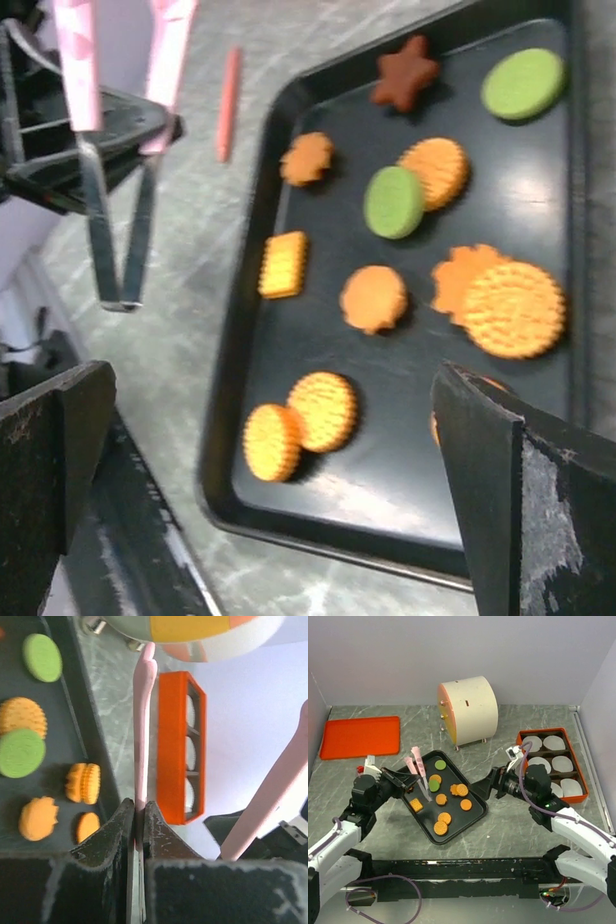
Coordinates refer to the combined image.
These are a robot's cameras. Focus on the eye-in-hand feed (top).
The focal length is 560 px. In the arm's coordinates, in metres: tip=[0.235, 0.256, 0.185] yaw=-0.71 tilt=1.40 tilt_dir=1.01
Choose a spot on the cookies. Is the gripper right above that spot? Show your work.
Cookies: at (513, 308)
Where the gripper would land: (512, 470)
Offset right in the picture ≈ 0.022 m
Offset up in the picture ≈ 0.071 m
Picture right, in the arm's axes = (cos(yaw), sin(yaw)) = (cos(-0.71), sin(-0.71)) = (0.758, -0.652)
Picture up, in the arm's axes = (-sin(yaw), cos(yaw)) = (0.652, 0.758)
Move = offset right × picture right + offset up × picture up = 0.022 × (0.758, -0.652) + 0.071 × (0.652, 0.758) = (0.063, 0.039) m
Target = tip + move = (0.235, 0.256) + (0.063, 0.039) = (0.298, 0.295) m
Length of the move = √(0.063² + 0.039²) = 0.074 m
Lined up (within 0.02 m)? 0.074 ≥ 0.02, so no
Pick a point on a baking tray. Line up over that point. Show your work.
Baking tray: at (510, 191)
Where the gripper would land: (512, 470)
Offset right in the picture ≈ 0.027 m
Offset up in the picture ≈ 0.151 m
Picture right, in the arm's axes = (cos(yaw), sin(yaw)) = (cos(-0.71), sin(-0.71)) = (0.758, -0.652)
Picture up, in the arm's axes = (-sin(yaw), cos(yaw)) = (0.652, 0.758)
Move = offset right × picture right + offset up × picture up = 0.027 × (0.758, -0.652) + 0.151 × (0.652, 0.758) = (0.119, 0.097) m
Target = tip + move = (0.235, 0.256) + (0.119, 0.097) = (0.354, 0.353) m
Length of the move = √(0.119² + 0.097²) = 0.154 m
Lined up before moving (within 0.02 m)? 0.154 ≥ 0.02, so no
